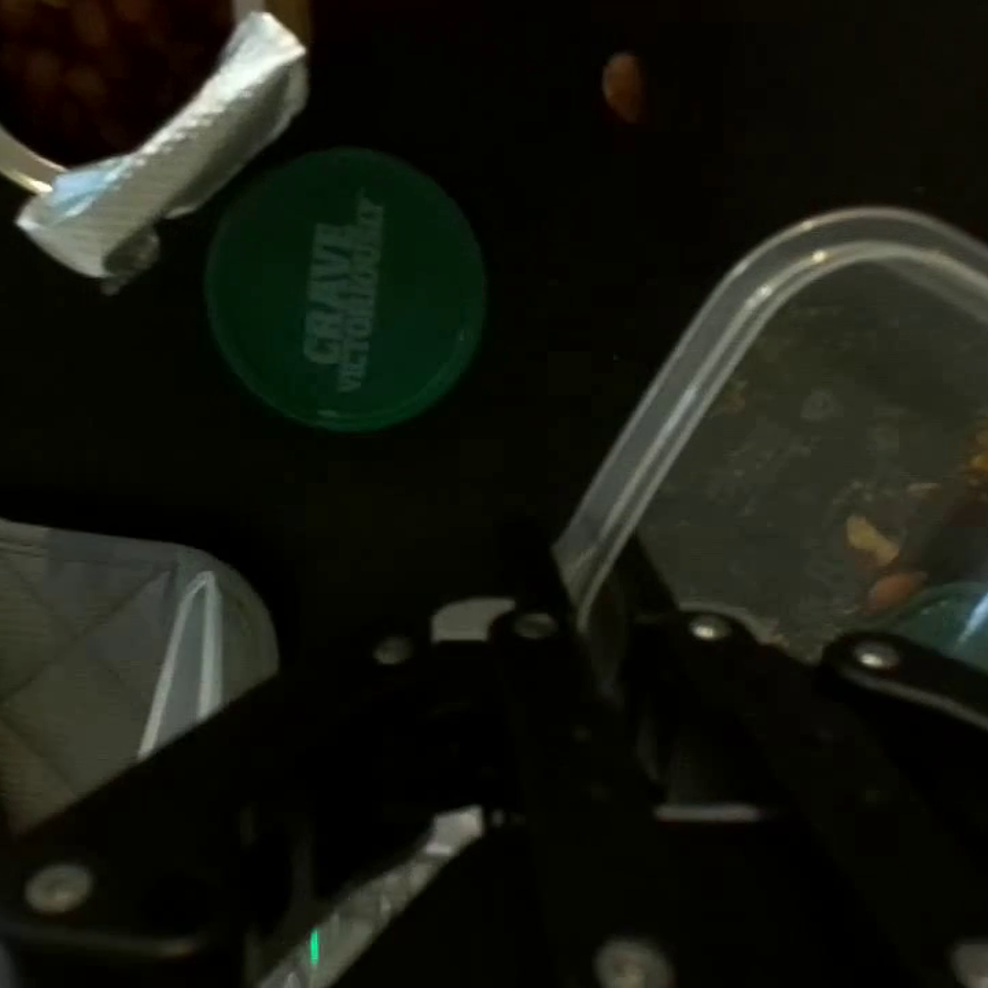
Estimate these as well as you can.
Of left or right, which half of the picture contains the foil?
left
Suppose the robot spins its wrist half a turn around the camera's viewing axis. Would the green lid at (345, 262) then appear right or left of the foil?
left
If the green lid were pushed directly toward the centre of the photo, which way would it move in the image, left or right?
right
